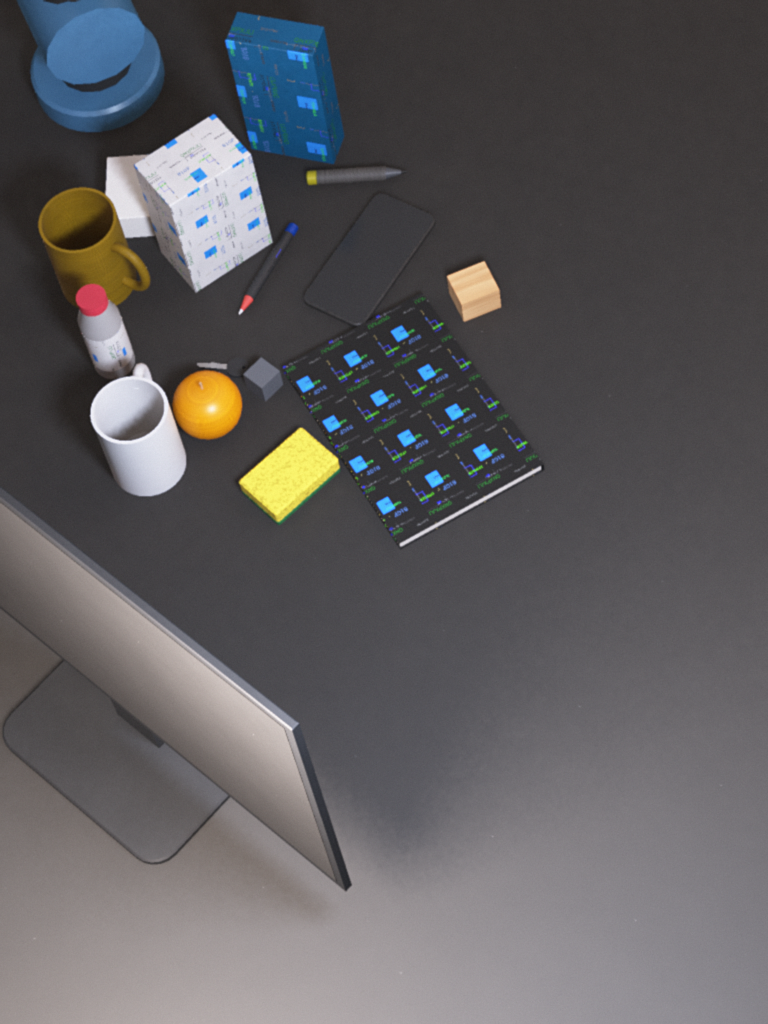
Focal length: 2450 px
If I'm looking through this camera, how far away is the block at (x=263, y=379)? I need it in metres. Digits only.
2.5
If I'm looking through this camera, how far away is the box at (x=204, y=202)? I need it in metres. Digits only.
2.4
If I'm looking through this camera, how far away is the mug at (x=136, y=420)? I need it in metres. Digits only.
2.4
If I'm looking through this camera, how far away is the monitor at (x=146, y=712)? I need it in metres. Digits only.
2.1
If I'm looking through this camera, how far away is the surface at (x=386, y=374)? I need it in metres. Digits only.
2.5
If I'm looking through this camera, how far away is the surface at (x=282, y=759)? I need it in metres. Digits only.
1.9
